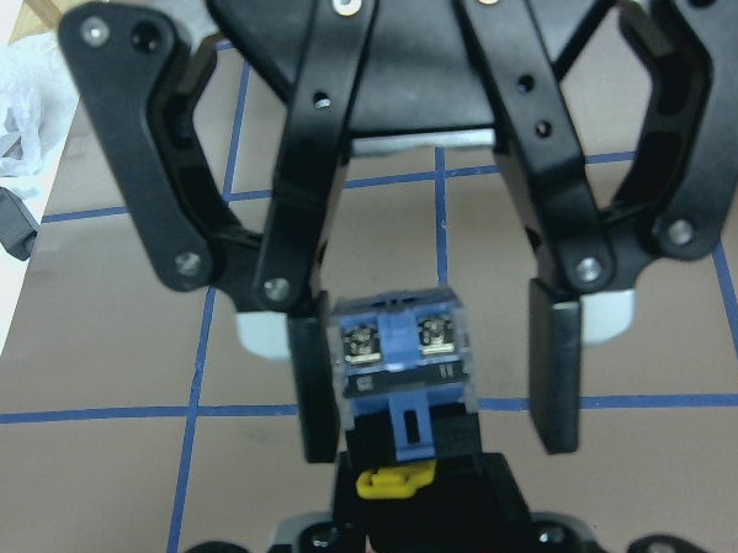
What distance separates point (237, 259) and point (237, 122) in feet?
1.856

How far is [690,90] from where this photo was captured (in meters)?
0.112

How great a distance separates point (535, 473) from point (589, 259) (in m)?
0.372

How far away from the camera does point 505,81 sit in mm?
105

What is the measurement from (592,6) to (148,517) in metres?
0.522

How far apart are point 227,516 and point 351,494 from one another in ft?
1.313

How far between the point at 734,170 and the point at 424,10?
0.066 meters

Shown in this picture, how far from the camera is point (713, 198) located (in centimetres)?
11.0

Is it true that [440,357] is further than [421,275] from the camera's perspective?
No

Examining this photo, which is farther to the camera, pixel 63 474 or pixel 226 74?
pixel 226 74

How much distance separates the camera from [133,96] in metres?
0.105

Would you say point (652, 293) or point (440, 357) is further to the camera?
point (652, 293)

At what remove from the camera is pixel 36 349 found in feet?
1.916

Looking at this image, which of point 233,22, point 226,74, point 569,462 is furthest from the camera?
point 226,74

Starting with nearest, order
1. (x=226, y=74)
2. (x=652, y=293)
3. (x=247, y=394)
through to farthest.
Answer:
(x=652, y=293) → (x=247, y=394) → (x=226, y=74)

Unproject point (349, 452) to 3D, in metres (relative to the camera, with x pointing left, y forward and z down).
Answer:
(0.004, 0.129, 0.040)

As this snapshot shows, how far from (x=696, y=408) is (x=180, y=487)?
0.428 meters

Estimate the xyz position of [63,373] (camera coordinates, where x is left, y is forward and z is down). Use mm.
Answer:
(298, 567, 95)

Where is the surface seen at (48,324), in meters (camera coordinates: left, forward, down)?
(0.325, 0.591, 0.049)

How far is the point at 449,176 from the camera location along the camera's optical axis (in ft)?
1.794

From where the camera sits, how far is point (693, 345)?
0.451 m

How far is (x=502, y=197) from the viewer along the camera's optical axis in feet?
1.726

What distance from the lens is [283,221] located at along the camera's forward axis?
0.379 feet
